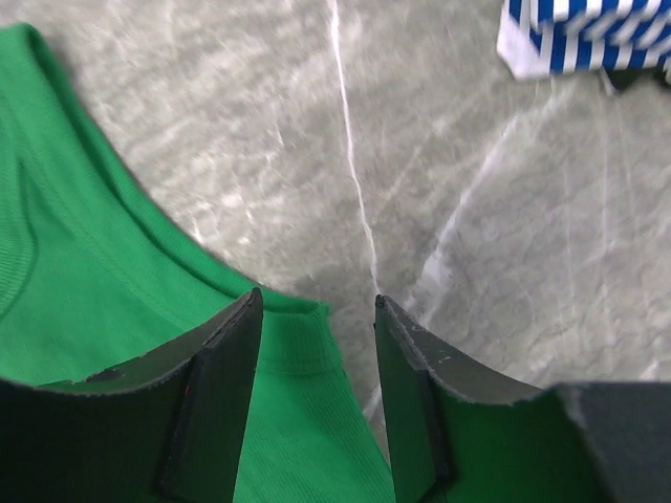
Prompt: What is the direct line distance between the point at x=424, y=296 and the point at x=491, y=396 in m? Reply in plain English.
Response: About 0.120 meters.

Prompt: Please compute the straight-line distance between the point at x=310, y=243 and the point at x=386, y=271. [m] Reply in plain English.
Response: approx 0.036 meters

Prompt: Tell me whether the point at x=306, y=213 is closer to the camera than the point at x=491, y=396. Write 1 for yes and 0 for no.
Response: 0

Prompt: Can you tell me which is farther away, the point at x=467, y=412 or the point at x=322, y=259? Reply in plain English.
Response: The point at x=322, y=259 is further.

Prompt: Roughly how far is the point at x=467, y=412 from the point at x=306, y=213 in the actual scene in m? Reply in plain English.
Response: Around 0.145 meters, point to point.

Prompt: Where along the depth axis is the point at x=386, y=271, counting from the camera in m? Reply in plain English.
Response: About 0.183 meters from the camera.

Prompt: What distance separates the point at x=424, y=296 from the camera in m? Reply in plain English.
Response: Approximately 0.182 meters.

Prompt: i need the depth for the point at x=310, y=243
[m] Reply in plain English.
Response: It's roughly 0.184 meters from the lens.

